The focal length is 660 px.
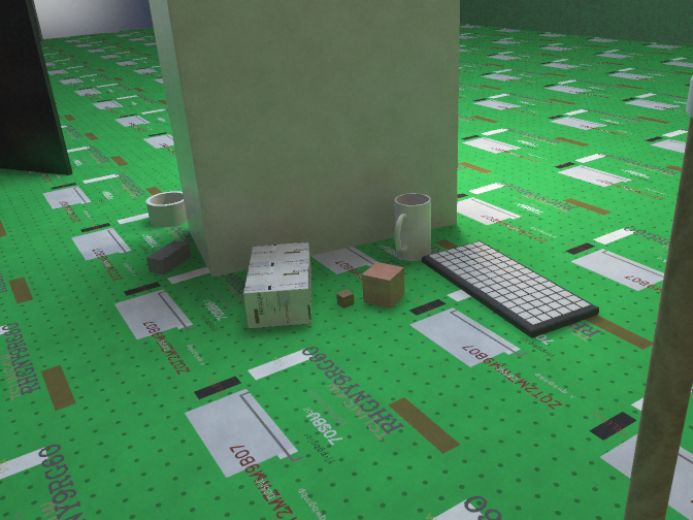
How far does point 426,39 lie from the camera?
118.0 centimetres

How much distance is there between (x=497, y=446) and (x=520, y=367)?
163mm

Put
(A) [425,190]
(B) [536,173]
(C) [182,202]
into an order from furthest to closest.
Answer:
(B) [536,173]
(C) [182,202]
(A) [425,190]

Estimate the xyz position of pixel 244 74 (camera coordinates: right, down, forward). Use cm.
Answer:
(-16.6, -30.2, 108.6)

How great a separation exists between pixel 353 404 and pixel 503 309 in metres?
0.306

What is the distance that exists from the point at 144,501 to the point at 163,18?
75.0 centimetres

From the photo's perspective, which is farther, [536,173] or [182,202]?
[536,173]

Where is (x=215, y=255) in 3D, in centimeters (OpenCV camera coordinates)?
(-23.4, -0.8, 118.7)

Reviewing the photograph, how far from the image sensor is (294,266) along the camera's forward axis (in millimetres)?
1077

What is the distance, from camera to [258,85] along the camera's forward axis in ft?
3.610

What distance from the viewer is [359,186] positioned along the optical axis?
1.242 metres

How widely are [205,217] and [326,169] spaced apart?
23.1cm

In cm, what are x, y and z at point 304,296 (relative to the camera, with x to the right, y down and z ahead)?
(-6.4, 5.6, 101.2)

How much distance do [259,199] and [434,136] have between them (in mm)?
357

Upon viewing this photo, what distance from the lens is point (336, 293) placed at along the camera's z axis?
3.532 ft

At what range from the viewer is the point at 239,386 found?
2.943 ft

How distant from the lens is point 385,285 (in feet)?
3.441

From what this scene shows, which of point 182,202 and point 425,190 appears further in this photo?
point 182,202

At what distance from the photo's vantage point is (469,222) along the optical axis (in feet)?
4.470

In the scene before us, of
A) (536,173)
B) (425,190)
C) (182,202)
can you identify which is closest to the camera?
(425,190)

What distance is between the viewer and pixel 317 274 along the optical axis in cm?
118.5

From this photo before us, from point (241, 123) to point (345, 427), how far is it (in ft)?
1.834
